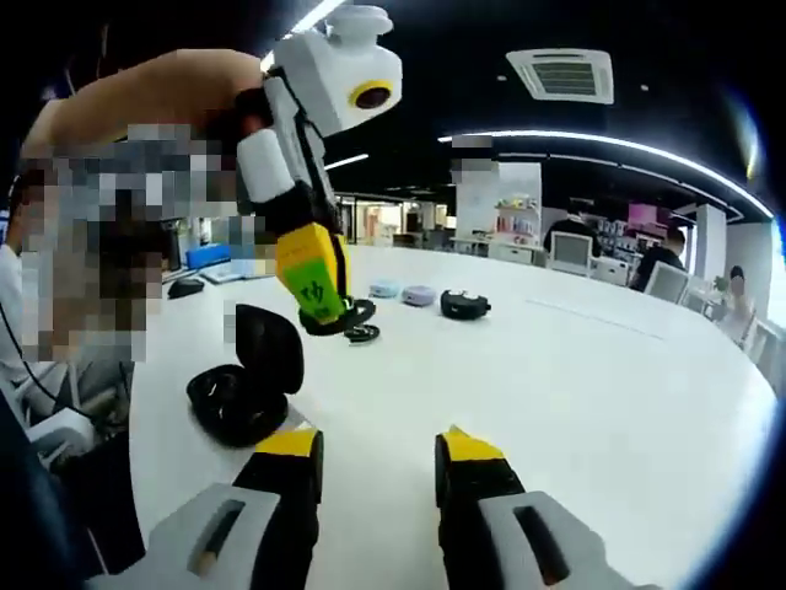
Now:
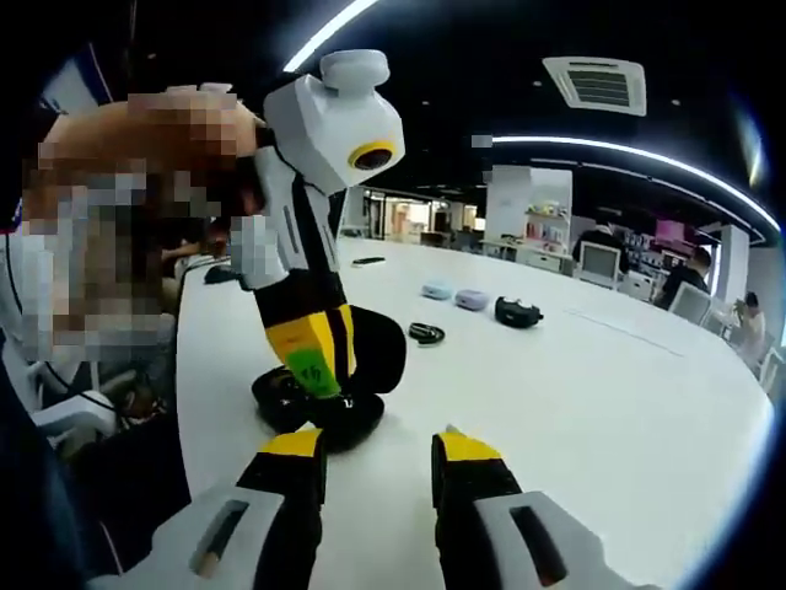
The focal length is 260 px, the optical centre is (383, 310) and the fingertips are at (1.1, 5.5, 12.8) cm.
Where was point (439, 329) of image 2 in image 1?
[374, 327]
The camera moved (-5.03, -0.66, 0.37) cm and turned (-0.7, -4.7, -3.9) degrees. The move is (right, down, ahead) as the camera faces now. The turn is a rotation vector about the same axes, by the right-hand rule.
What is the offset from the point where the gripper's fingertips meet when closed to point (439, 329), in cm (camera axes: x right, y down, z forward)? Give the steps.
Same point in image 1: (374, 327)
Lens distortion: small
Corrected for the turn = (374, 327) rotated by (0.7, 4.7, 3.9) degrees = (394, 324)
Shift in x = 394 - 439 = -45 px
Pixels from centre = 394 - 383 = 11 px
Depth = (focal length * move right - pixels from centre * move ahead) / shift = (260 * (-5.03) - 11 * 0.37) / (-45) = (-1307.8 - 4.07) / (-45) = -1311.87 / (-45) = 29.2 cm
Right of the camera ≈ 6.4 cm
Down from the camera ≈ 2.2 cm
From the fingertips = (right, down, depth) - fingertips = (6.4, 2.2, 29.2) - (1.1, 5.5, 12.8) = (5.3, -3.3, 16.4) cm
Between the fingers? no
